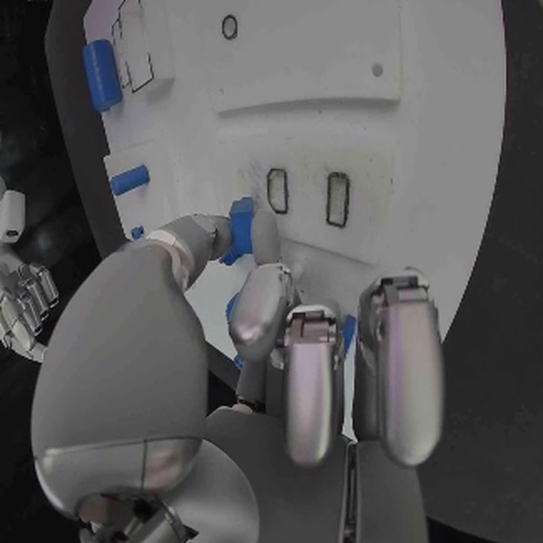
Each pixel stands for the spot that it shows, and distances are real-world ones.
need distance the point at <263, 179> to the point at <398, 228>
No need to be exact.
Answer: 3 in.
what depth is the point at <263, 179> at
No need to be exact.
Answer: 5 in.
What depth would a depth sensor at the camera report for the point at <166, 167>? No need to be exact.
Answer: 7 in.
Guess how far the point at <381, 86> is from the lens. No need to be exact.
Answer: 3 in.
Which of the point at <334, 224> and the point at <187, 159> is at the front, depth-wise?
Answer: The point at <334, 224>.
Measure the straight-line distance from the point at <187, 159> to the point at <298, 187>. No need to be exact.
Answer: 4 in.
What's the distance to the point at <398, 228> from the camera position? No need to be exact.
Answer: 4 in.
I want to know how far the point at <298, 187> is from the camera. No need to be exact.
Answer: 5 in.
